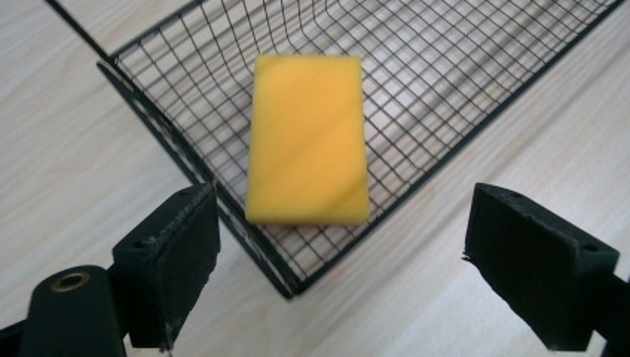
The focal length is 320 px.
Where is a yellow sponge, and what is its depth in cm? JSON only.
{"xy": [306, 171], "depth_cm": 18.1}
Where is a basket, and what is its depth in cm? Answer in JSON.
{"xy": [455, 55], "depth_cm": 24.4}
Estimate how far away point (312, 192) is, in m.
0.178
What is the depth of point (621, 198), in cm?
21.4
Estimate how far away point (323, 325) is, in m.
0.194
